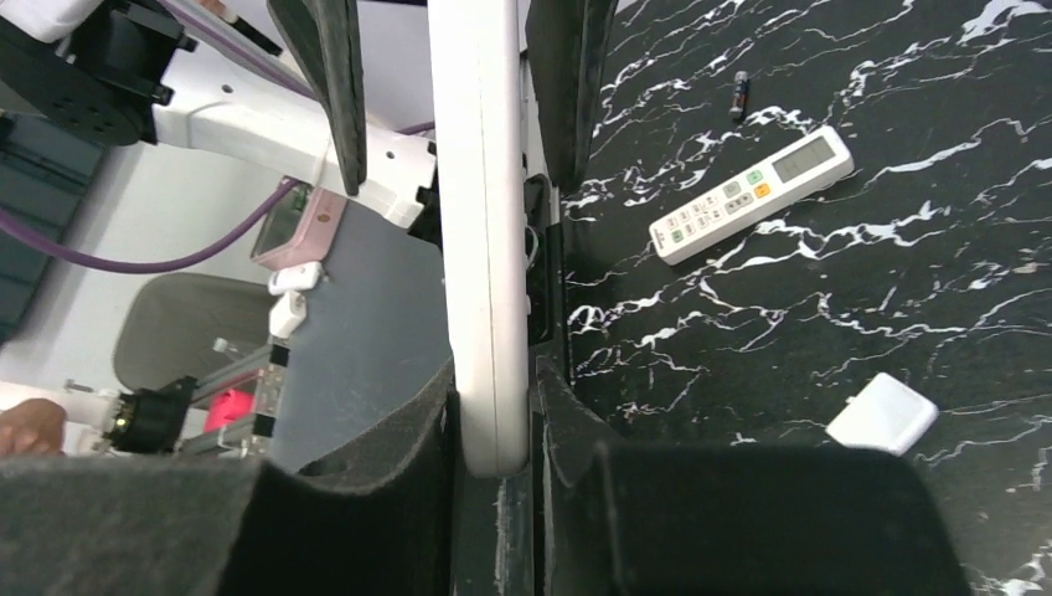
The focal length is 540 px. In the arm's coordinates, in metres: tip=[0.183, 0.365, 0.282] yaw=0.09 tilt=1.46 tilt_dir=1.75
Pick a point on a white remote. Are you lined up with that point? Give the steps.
White remote: at (813, 162)
Going straight down, the gripper lands at: (776, 510)
Offset right in the image ≈ 0.088 m
Offset up in the image ≈ 0.220 m
Image right, in the arm's axes = (cos(yaw), sin(yaw)) = (cos(0.09), sin(0.09)) = (0.996, 0.090)
Image up, in the arm's axes = (-sin(yaw), cos(yaw)) = (-0.090, 0.996)
Move = offset right × image right + offset up × image up = 0.088 × (0.996, 0.090) + 0.220 × (-0.090, 0.996) = (0.068, 0.227) m
New position = tip + move = (0.183, 0.365) + (0.068, 0.227) = (0.251, 0.592) m
Distance to move = √(0.068² + 0.227²) = 0.237 m
Lined up (within 0.02 m)? 0.237 ≥ 0.02, so no
